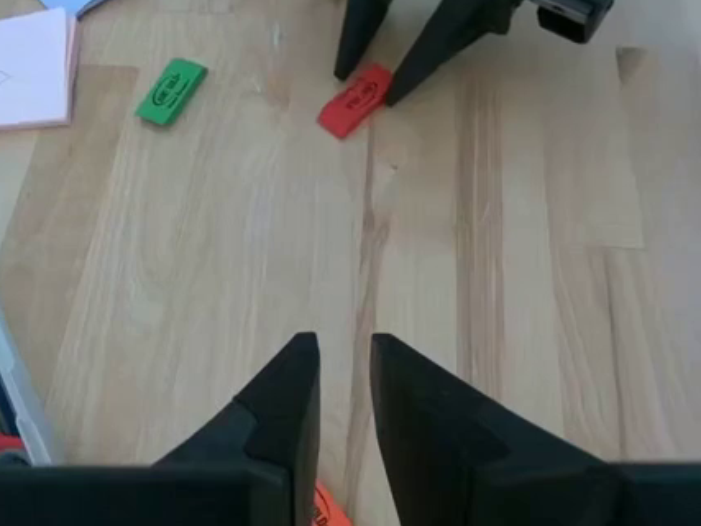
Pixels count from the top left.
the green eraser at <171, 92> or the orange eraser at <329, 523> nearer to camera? The orange eraser.
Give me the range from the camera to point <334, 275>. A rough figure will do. 263 millimetres.
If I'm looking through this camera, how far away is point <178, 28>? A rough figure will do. 322 millimetres.
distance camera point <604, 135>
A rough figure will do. 304 millimetres.
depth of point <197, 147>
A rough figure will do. 289 millimetres.
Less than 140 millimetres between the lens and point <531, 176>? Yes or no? No.
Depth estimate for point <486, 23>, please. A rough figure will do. 291 millimetres.
